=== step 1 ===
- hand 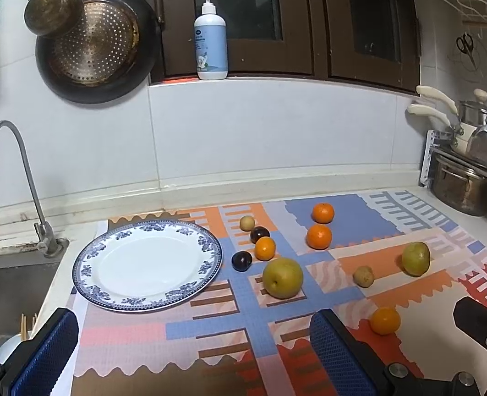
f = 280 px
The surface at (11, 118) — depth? 0.393 m
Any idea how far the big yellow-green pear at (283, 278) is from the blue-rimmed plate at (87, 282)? 0.255 m
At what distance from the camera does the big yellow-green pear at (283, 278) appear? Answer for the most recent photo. 0.309 m
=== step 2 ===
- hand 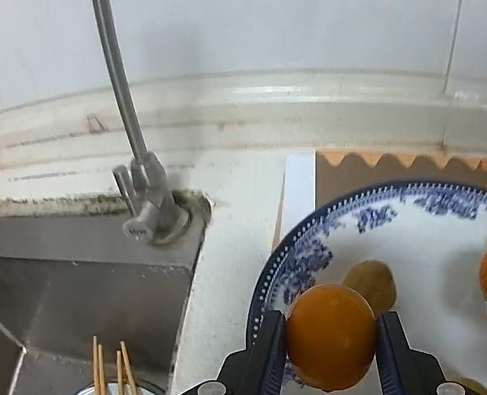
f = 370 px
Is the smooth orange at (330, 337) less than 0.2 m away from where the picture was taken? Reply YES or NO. YES
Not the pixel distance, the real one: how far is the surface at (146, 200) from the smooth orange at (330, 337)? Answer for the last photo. 0.173 m
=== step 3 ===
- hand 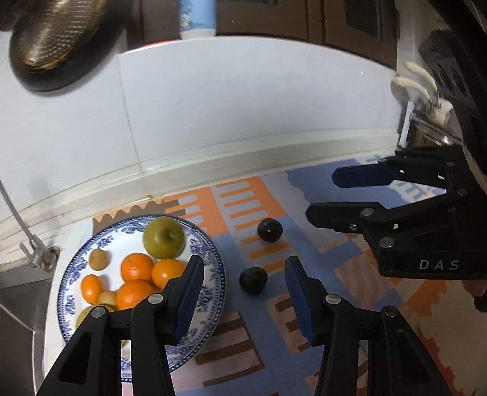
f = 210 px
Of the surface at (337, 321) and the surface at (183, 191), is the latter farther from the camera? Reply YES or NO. YES
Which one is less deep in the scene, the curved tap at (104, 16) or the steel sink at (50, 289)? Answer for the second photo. the curved tap
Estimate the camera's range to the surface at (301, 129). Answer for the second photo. 0.298 m
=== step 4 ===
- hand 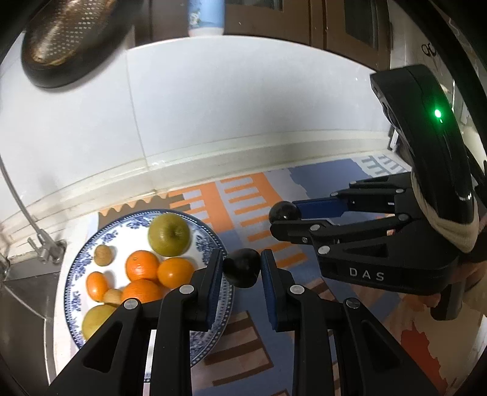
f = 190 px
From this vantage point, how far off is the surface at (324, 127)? 0.369 m
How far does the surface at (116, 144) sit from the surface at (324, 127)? 0.418 m
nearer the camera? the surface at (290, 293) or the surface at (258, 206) the surface at (290, 293)
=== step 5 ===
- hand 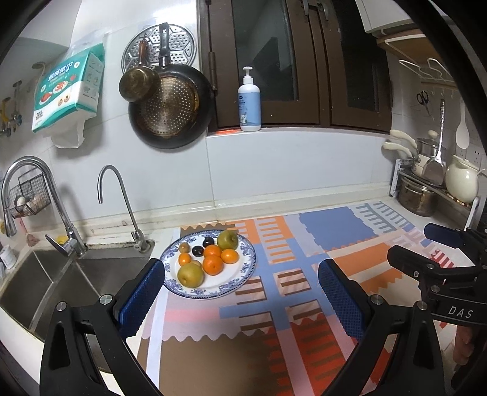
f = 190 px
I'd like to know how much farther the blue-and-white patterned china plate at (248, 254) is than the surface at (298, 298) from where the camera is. 0.107 m
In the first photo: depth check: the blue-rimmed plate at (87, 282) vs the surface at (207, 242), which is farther the surface at (207, 242)
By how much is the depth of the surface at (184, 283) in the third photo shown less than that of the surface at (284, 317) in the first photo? 0.209 m
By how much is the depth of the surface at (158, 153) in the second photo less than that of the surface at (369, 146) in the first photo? 0.318 m
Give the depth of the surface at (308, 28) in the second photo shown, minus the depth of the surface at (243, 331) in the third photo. 0.101 m
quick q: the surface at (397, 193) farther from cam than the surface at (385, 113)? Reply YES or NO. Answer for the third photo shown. NO
